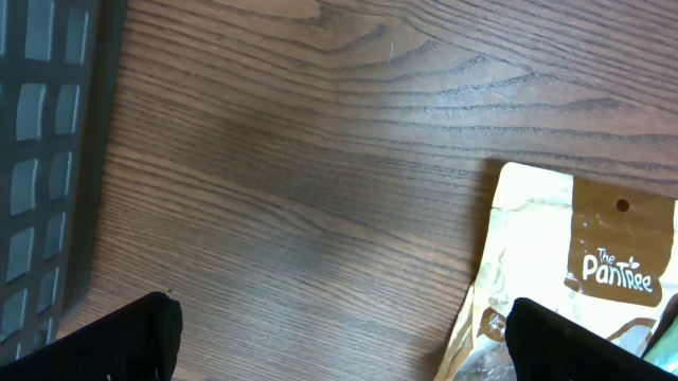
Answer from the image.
tool tip to the packet at (577, 254):
164 mm.
